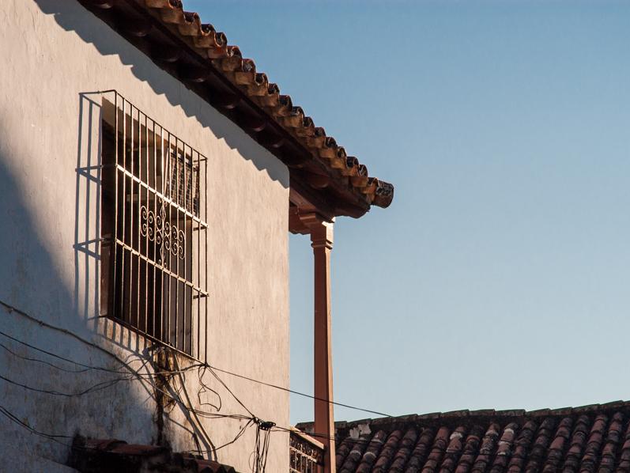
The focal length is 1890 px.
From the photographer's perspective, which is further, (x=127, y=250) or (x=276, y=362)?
(x=276, y=362)

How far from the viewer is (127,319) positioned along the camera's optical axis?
11.5 meters

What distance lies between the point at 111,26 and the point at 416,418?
11.9m

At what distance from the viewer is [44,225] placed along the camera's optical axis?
10.4 metres

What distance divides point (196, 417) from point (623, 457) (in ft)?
28.0

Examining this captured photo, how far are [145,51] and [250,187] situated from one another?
233 centimetres

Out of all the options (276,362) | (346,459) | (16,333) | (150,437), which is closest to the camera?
(16,333)

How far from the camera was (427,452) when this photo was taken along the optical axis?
2207 cm

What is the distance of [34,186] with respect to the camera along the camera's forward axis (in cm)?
1029

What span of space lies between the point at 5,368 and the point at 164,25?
11.2 ft

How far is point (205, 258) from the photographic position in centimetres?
1307

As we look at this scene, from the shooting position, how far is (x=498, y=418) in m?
22.7

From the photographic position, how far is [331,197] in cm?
1710

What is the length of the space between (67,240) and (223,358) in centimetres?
296

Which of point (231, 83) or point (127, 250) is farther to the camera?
point (231, 83)

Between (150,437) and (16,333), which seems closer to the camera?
(16,333)

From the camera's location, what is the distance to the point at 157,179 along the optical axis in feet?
40.5

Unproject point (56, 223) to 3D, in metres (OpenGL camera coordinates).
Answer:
(-1.44, 0.07, -10.54)

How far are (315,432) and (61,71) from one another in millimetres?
6367

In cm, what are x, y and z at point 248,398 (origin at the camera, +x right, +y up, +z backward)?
(-49, -119, -1394)

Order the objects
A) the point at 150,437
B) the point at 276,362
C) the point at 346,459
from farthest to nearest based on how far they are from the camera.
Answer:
the point at 346,459 → the point at 276,362 → the point at 150,437

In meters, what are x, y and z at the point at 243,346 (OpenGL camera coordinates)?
(-0.53, -0.82, -14.00)

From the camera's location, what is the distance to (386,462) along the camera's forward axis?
21.9m
